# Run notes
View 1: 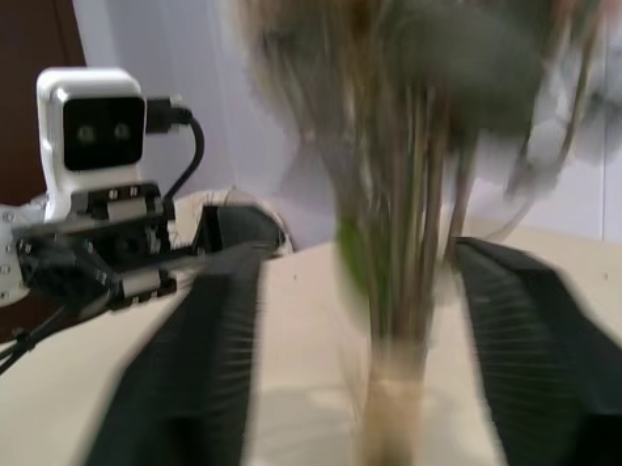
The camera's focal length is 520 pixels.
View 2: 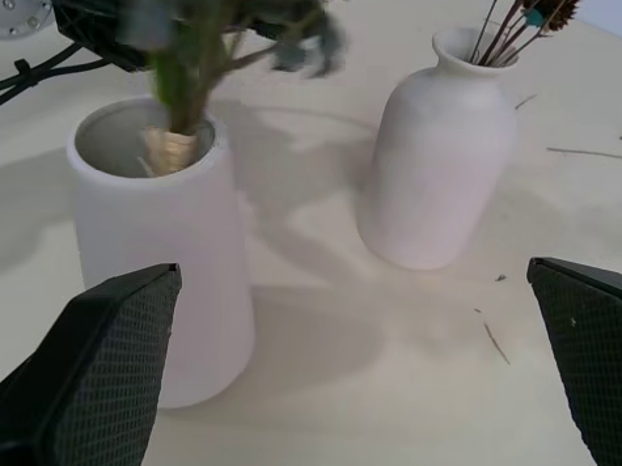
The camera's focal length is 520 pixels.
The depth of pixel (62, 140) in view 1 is 10 inches.
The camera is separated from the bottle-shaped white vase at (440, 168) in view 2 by 11 inches.
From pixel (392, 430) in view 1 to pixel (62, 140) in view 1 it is 8 inches.
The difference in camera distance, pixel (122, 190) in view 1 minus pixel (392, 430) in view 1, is 6 inches.
